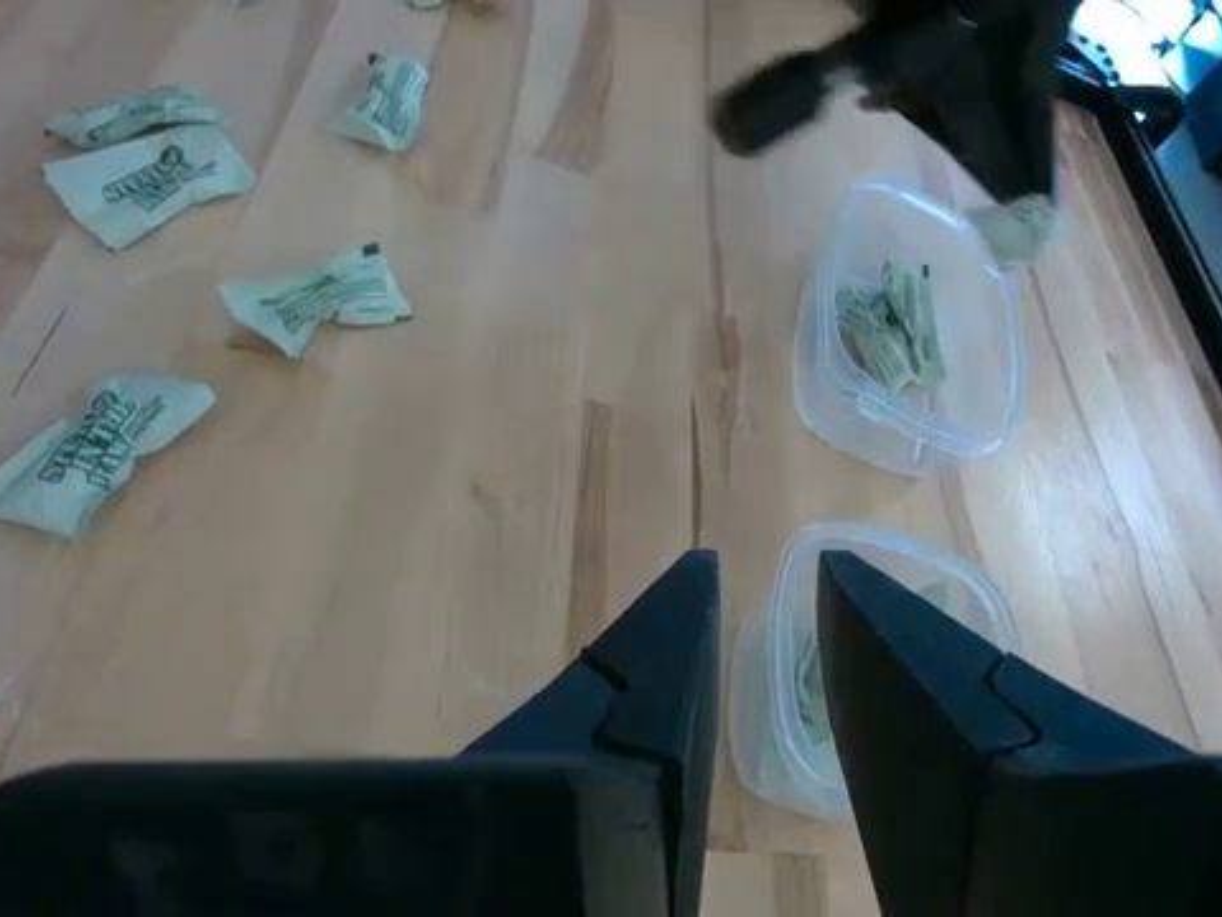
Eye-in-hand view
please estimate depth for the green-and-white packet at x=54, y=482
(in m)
~0.215 metres

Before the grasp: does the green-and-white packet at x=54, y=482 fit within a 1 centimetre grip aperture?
no

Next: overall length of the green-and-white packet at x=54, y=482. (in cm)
~5.5 centimetres

